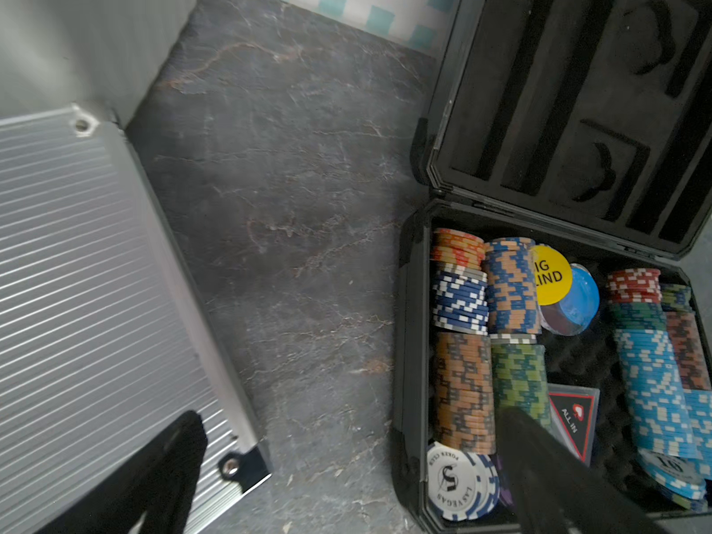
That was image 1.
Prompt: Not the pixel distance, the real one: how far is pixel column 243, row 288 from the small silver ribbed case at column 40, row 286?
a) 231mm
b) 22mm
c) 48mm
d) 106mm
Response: d)

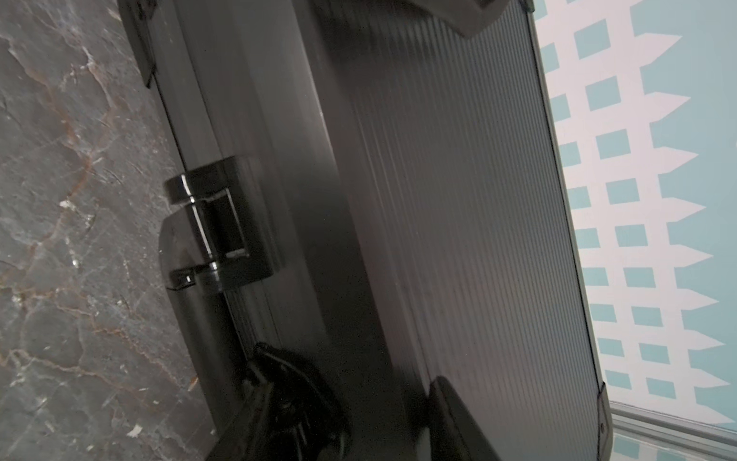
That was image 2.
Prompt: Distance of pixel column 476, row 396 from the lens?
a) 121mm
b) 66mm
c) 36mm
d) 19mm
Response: a)

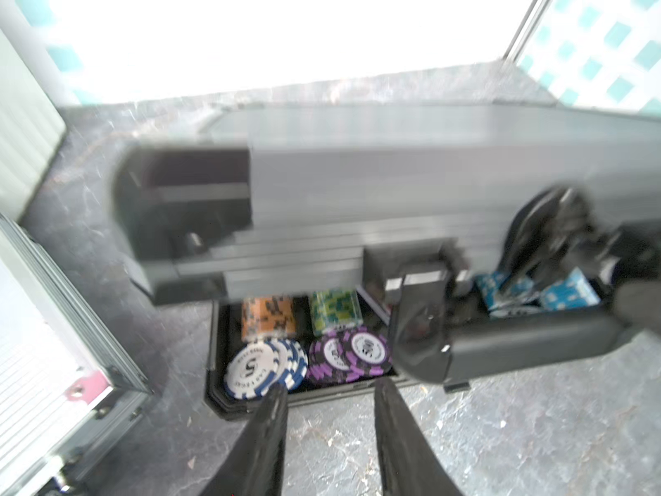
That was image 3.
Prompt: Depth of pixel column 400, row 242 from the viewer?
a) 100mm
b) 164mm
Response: a)

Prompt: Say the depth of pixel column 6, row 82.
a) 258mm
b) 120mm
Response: a)

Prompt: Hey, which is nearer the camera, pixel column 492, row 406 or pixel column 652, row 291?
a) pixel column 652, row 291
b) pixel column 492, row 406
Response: a)

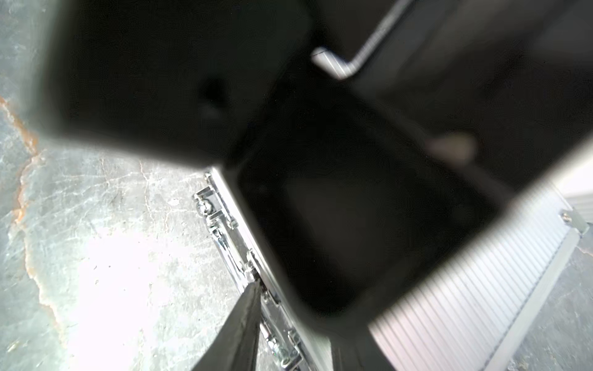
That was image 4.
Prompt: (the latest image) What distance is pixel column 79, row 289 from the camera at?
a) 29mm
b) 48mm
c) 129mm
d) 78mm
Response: c)

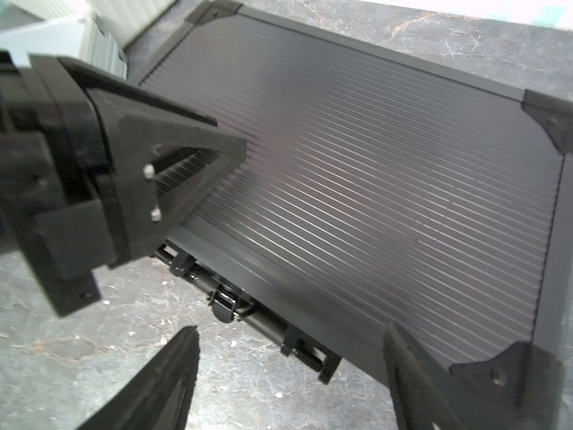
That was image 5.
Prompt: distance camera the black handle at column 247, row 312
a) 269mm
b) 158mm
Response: b)

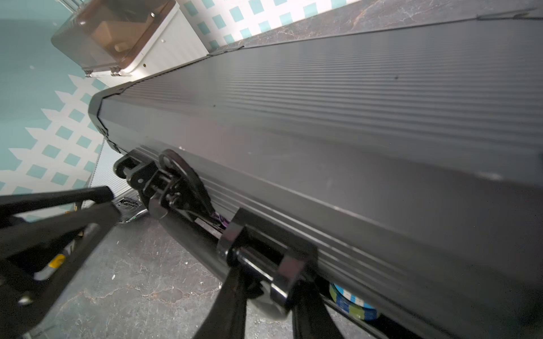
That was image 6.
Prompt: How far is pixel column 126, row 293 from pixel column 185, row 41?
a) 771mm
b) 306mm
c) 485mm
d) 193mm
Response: c)

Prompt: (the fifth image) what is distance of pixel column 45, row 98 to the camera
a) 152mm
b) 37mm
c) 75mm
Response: c)

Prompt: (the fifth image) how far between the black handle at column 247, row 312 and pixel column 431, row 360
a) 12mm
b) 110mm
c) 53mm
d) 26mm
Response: b)

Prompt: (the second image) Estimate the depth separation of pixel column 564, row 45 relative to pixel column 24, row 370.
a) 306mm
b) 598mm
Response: a)

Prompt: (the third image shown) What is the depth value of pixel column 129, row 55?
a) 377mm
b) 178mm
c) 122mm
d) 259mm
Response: a)

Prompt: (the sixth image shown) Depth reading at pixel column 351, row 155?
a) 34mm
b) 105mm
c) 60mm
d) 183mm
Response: c)

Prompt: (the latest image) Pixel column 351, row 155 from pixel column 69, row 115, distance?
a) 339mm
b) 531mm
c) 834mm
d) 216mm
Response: c)

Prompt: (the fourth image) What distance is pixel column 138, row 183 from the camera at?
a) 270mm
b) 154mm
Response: b)

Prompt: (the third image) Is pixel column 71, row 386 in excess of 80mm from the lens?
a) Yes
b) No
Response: a)

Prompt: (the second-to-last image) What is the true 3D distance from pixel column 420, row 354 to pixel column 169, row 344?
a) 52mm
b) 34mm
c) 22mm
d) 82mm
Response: d)

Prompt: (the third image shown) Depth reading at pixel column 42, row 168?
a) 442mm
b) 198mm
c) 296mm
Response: c)

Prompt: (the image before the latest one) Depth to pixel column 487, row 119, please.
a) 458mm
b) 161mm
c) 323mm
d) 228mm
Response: b)

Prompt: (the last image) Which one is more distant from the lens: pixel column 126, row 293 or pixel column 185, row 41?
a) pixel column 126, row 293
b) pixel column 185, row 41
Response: b)

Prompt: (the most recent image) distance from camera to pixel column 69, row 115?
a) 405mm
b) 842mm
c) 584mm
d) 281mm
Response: c)

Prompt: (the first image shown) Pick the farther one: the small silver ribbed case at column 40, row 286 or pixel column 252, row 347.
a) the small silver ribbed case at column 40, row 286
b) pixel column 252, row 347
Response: b)

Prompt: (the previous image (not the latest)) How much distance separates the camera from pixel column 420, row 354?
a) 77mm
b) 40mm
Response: a)

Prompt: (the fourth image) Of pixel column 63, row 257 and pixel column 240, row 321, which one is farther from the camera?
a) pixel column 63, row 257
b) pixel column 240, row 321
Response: a)

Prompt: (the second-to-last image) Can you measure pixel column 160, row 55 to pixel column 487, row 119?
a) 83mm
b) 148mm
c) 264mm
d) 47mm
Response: c)

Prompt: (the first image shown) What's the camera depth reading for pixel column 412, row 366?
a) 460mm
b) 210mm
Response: b)

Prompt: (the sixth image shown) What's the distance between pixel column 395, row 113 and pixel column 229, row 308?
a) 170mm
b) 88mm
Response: b)

